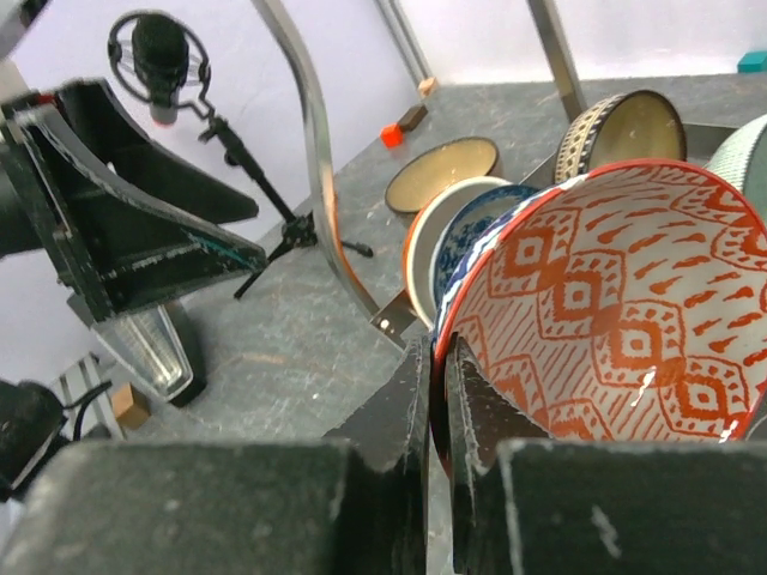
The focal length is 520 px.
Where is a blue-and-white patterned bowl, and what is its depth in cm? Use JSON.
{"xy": [499, 198], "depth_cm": 31.6}
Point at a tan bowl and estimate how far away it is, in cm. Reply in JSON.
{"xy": [629, 128], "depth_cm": 37.1}
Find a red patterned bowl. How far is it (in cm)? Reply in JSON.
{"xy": [611, 308], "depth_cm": 18.6}
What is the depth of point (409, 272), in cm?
33.3
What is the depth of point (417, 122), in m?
0.842
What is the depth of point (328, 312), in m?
0.565
